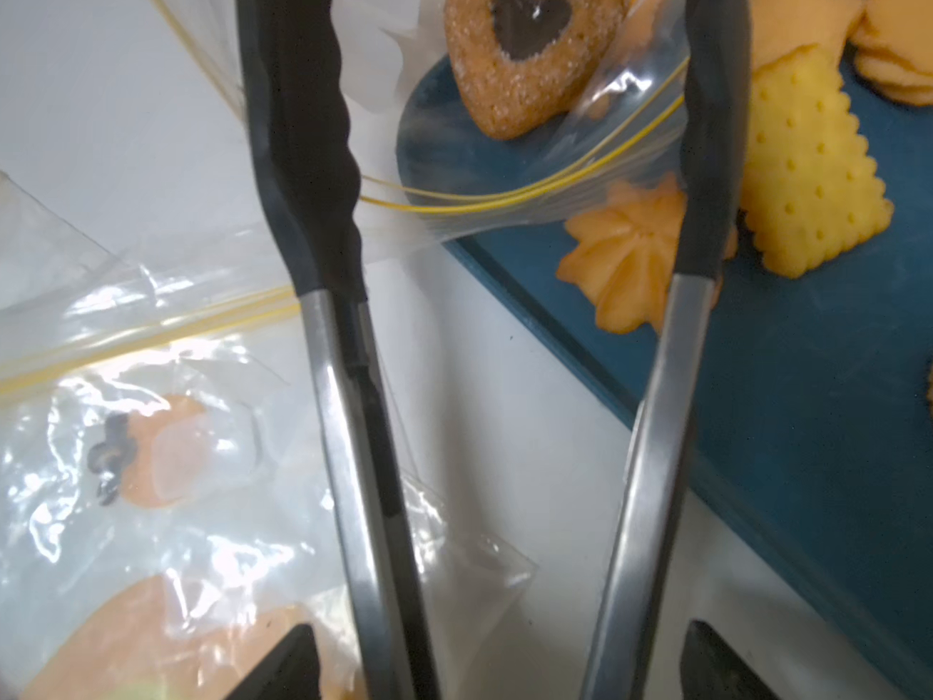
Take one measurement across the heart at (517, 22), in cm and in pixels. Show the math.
Actual size ≈ 1.9 cm
Edges: (492, 17), (561, 33)
Size in pixels = √((561 − 492)² + (33 − 17)²) = 71 px
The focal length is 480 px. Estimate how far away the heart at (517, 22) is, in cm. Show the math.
Depth = focal length × actual size ÷ size in pixels = 480 × 1.9 ÷ 71 = 12.8 cm
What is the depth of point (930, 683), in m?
0.10
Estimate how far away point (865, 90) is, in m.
0.14
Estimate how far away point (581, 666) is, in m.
0.11
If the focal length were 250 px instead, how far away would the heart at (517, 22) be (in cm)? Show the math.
Depth = focal length × actual size ÷ size in pixels = 250 × 1.9 ÷ 71 = 6.7 cm
